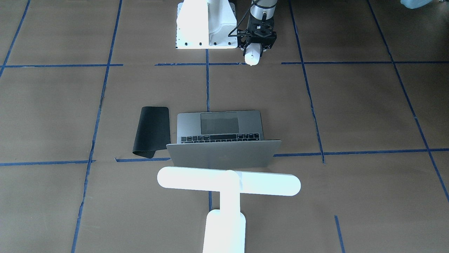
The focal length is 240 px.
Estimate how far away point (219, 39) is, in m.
1.026
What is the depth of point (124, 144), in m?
0.844
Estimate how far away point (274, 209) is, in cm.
77.4
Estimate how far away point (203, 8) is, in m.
0.920
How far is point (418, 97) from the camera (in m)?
0.977
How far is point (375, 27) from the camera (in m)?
1.127
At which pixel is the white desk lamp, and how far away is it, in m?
(225, 229), 0.422 m
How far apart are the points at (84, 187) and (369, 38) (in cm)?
129.8
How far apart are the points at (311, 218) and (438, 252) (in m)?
0.399
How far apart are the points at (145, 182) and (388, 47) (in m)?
1.162
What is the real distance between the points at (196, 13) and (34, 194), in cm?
84.6
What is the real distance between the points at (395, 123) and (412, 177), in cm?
20.8
